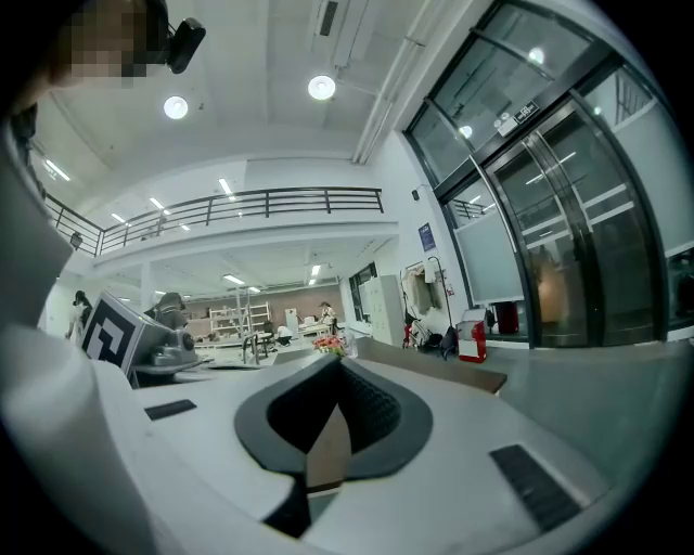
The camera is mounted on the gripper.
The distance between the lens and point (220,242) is 2.4 m.
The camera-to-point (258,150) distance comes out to 2.9 m.
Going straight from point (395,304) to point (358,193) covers 2.6 m.
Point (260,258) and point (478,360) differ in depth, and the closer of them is point (478,360).
